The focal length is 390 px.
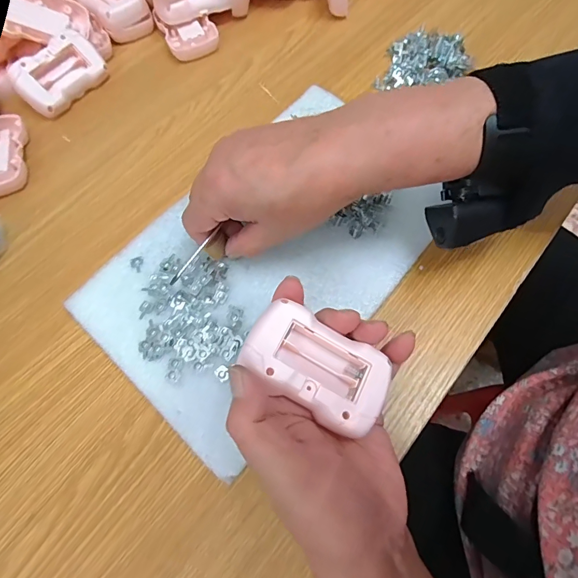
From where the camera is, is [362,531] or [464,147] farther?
[464,147]

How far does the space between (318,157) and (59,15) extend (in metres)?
0.382

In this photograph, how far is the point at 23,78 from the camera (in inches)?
14.74

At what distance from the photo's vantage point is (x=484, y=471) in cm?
32.2

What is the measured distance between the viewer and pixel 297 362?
0.754 ft

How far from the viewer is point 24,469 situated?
26.7cm

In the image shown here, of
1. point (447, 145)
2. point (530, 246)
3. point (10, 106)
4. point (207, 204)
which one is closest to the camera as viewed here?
point (447, 145)

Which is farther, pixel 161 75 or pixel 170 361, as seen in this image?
pixel 161 75

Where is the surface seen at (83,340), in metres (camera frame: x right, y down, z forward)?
(-0.157, 0.040, 0.299)

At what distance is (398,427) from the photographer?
0.260m

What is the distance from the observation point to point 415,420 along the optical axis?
262 mm

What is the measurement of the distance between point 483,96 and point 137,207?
0.278 metres

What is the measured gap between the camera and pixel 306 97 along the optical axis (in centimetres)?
38.4

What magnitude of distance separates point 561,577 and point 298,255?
260 millimetres

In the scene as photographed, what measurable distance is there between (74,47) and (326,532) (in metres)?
0.481

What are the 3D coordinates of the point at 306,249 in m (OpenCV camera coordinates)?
(0.014, -0.031, 0.311)

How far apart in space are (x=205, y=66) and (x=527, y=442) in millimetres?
471

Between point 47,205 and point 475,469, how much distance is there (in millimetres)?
442

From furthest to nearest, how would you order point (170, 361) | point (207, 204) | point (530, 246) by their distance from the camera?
1. point (530, 246)
2. point (170, 361)
3. point (207, 204)

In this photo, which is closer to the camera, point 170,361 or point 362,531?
point 362,531

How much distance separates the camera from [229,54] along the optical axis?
42.9 centimetres

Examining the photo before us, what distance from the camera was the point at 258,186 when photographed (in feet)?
0.737

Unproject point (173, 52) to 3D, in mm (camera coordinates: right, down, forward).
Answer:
(-125, -258, 422)
